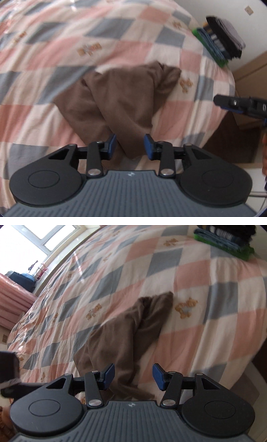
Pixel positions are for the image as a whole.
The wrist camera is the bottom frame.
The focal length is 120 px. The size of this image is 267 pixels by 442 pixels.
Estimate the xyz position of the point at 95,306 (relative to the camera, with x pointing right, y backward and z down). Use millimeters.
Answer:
(-156, -510, -135)

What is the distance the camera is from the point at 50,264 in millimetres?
1666

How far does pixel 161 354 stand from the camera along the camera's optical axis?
33.0cm

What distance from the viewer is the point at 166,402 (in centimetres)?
5.7

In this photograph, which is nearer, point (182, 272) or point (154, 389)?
point (154, 389)

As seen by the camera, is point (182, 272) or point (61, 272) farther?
point (61, 272)

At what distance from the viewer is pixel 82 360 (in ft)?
1.448

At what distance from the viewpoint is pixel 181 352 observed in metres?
0.310

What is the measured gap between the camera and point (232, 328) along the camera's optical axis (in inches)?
10.18

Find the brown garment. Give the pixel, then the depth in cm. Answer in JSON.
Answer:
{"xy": [130, 331], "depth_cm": 36.7}

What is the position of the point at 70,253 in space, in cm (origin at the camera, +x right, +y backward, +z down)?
(-90.9, -137.1, -125.9)

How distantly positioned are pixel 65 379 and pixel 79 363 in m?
0.400

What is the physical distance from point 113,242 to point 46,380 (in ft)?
3.139

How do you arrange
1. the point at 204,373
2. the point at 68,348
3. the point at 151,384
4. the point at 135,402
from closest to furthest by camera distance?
the point at 135,402
the point at 204,373
the point at 151,384
the point at 68,348

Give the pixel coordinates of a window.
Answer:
(44, 240)

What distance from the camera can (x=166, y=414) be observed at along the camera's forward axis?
49mm

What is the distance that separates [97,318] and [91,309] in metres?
0.072

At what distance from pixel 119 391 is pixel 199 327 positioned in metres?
0.284

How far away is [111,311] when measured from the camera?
46.8cm
